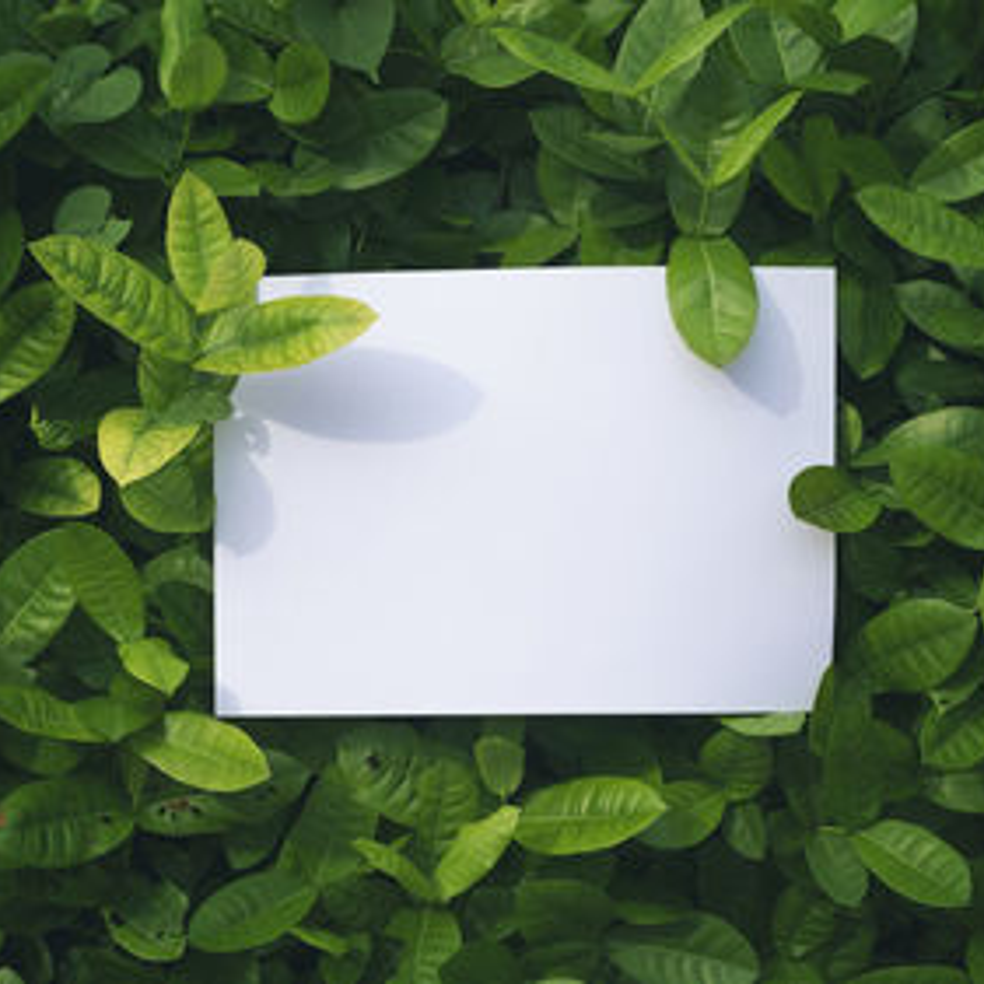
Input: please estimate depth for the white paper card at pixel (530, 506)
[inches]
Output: 26.1 inches.
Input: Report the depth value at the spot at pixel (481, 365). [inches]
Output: 26.0 inches.
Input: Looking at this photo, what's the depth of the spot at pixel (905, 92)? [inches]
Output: 26.7 inches.
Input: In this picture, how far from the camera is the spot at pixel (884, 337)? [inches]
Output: 26.5 inches.
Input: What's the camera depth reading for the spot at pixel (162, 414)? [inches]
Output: 25.5 inches.
